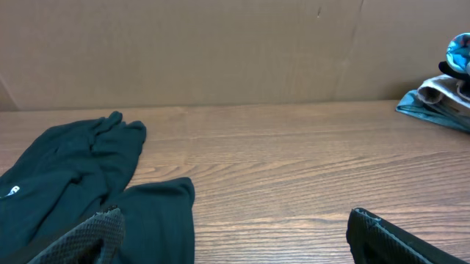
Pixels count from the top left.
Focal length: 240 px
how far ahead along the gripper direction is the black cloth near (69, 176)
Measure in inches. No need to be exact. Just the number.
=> 8
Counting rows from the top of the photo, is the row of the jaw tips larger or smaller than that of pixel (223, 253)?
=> smaller
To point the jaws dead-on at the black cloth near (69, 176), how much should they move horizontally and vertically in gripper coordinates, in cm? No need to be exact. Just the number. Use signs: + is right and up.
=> [-23, -13]
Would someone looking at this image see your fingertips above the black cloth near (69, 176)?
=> no
